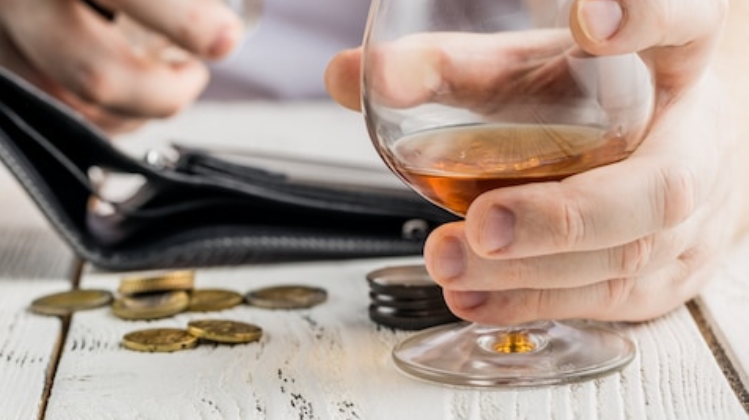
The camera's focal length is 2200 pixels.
What is the maximum extent of the gold coin at pixel [71, 301]?
A) 1.0 cm
B) 2.2 cm
Answer: B
distance from the gold coin at pixel [71, 301] to the open wallet at pixel [162, 180]?
A) 11.9 cm
B) 5.4 cm
Answer: B
